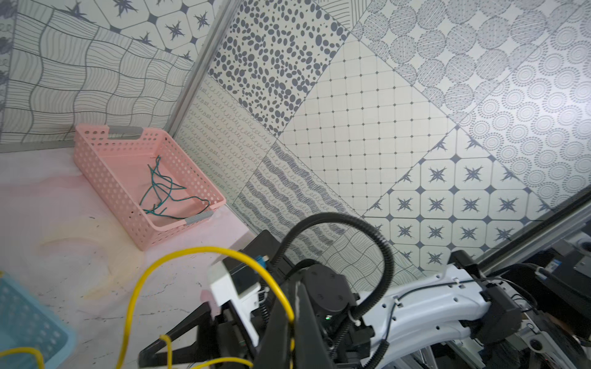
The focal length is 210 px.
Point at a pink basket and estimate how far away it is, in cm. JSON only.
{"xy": [118, 182], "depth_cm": 40.3}
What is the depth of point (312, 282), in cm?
24.9
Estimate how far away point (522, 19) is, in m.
0.45
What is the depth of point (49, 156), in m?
0.44
